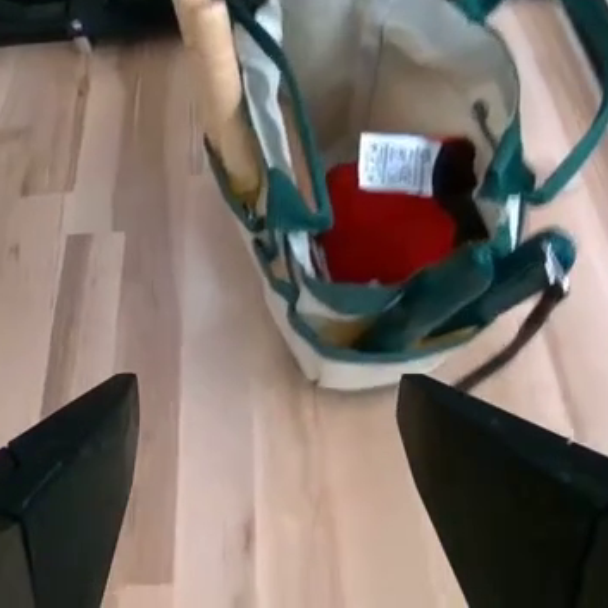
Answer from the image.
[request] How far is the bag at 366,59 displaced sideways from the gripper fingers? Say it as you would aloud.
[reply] right seven centimetres
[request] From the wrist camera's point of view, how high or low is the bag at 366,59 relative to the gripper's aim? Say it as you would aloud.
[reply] up seven centimetres
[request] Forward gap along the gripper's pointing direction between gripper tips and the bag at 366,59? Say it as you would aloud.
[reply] twenty-five centimetres
